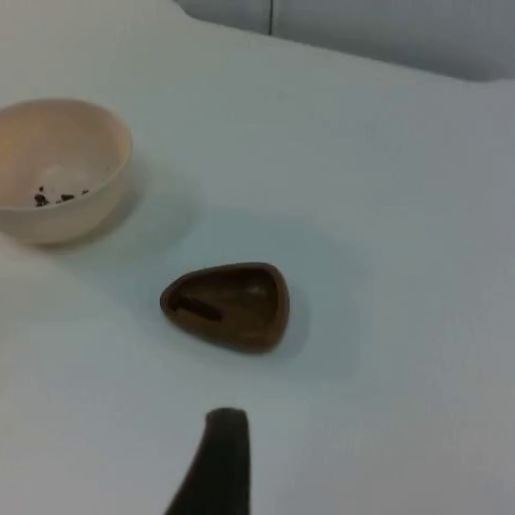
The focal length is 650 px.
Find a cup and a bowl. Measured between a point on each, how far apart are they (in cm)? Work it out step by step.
Cup: pixel (229, 306), depth ≈ 49.5 cm
Bowl: pixel (42, 167), depth ≈ 59.4 cm
Difference in the image plane ≈ 20.5 cm
Depth difference = 59.4 − 49.5 = 9.9 cm
Straight-line distance = √(difference in the image plane² + depth difference²) = √(20.5² + 9.9²) = 22.8 cm
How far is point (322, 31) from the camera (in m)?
0.773
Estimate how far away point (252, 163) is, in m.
0.618
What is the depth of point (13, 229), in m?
0.506
